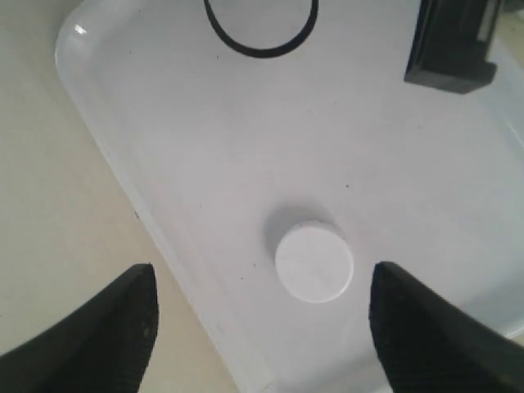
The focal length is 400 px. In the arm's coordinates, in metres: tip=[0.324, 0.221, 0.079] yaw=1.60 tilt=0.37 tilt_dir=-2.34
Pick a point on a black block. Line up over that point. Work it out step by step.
Black block: pixel (450, 49)
Where the gripper would land: (309, 227)
Error right in the image ≈ 0.047 m
Error up in the image ≈ 0.071 m
Image right, in the arm's axes = (cos(yaw), sin(yaw)) = (cos(1.60), sin(1.60)) = (-0.029, 1.000)
Image up, in the arm's axes = (-sin(yaw), cos(yaw)) = (-1.000, -0.029)
Move = error right · image right + error up · image up = 0.047 · (-0.029, 1.000) + 0.071 · (-1.000, -0.029) = (-0.072, 0.045) m
Target = tip + move = (0.324, 0.221) + (-0.072, 0.045) = (0.252, 0.266) m
Distance to move = √((-0.072)² + 0.045²) = 0.085 m
Lined up before the move (within 0.02 m)? 0.085 ≥ 0.02, so no
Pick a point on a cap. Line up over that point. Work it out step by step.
Cap: pixel (315, 261)
Where the gripper would land: (309, 227)
Error right in the image ≈ 0.005 m
Error up in the image ≈ -0.017 m
Image right, in the arm's axes = (cos(yaw), sin(yaw)) = (cos(1.60), sin(1.60)) = (-0.029, 1.000)
Image up, in the arm's axes = (-sin(yaw), cos(yaw)) = (-1.000, -0.029)
Move = error right · image right + error up · image up = 0.005 · (-0.029, 1.000) + (-0.017) · (-1.000, -0.029) = (0.017, 0.005) m
Target = tip + move = (0.324, 0.221) + (0.017, 0.005) = (0.341, 0.226) m
Distance to move = √(0.017² + 0.005²) = 0.018 m
Lined up before the move (within 0.02 m)? 0.018 < 0.02, so yes
